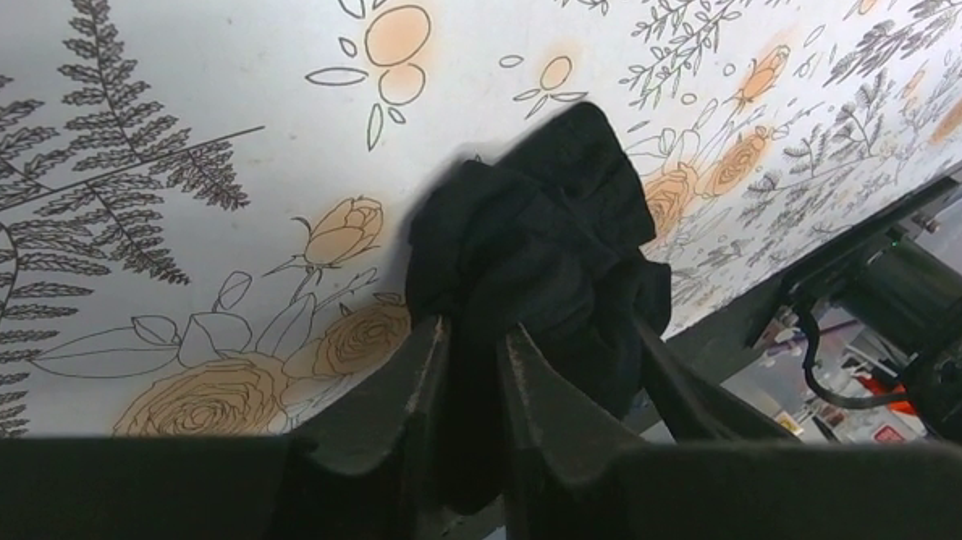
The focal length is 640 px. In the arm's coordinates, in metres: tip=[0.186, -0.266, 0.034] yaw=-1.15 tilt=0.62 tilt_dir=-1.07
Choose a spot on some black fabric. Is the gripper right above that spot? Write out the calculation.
Black fabric: pixel (527, 238)
Spot straight below the gripper: (425, 273)
Error right in the picture ≈ 0.017 m
Error up in the picture ≈ 0.020 m
Picture right, in the arm's axes = (cos(yaw), sin(yaw)) = (cos(-1.15), sin(-1.15)) = (0.408, -0.913)
Picture up, in the arm's axes = (-sin(yaw), cos(yaw)) = (0.913, 0.408)
Move = error right × picture right + error up × picture up = 0.017 × (0.408, -0.913) + 0.020 × (0.913, 0.408) = (0.025, -0.007) m
Target = tip + move = (0.186, -0.266) + (0.025, -0.007) = (0.211, -0.273) m
Length of the move = √(0.025² + (-0.007)²) = 0.026 m
Lined up (within 0.02 m)? 0.026 ≥ 0.02, so no
